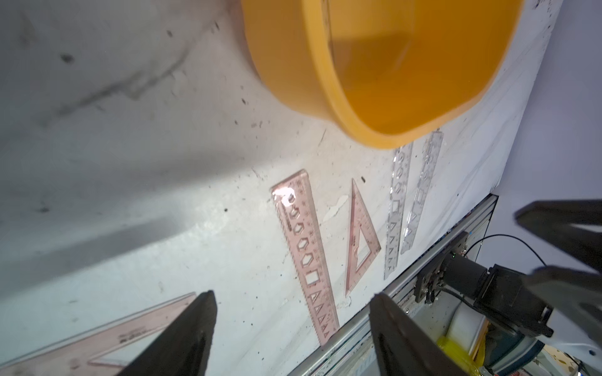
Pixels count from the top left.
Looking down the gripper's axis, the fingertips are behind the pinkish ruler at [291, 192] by 7.3 cm.
